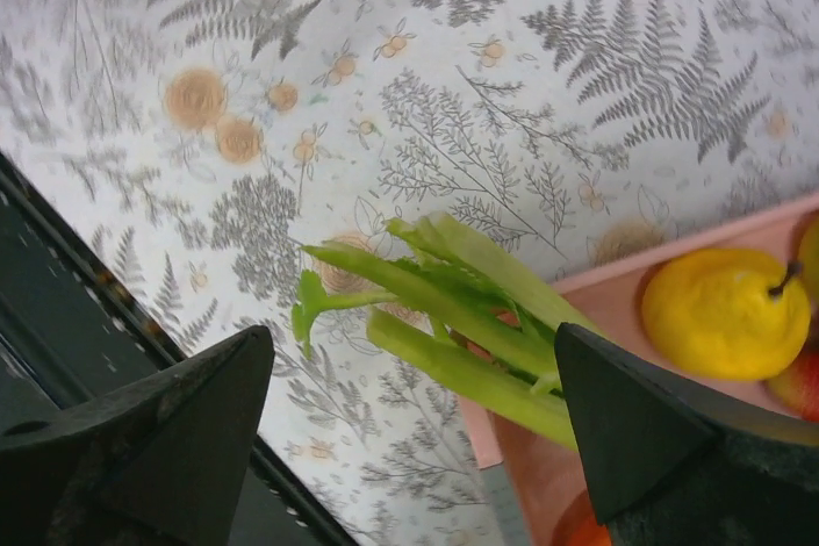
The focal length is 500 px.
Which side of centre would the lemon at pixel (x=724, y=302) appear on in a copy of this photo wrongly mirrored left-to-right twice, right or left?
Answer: Right.
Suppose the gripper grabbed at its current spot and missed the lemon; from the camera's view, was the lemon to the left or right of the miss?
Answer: Right.
